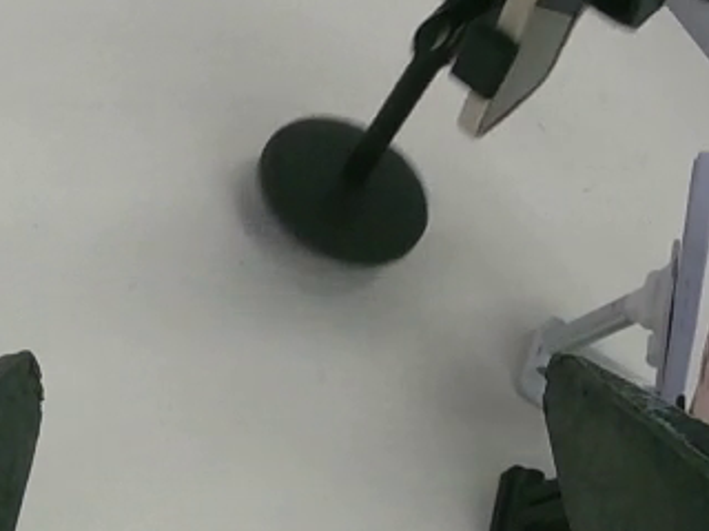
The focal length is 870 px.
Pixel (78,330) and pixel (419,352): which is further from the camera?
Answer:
pixel (419,352)
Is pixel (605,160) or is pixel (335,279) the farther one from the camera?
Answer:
pixel (605,160)
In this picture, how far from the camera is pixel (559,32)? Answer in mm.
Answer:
399 millimeters
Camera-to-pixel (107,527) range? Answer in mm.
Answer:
402 millimeters
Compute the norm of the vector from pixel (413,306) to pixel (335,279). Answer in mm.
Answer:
54 millimeters
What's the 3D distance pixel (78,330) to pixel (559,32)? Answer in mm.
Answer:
283 millimeters
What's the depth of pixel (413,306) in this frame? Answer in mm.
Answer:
561 millimeters
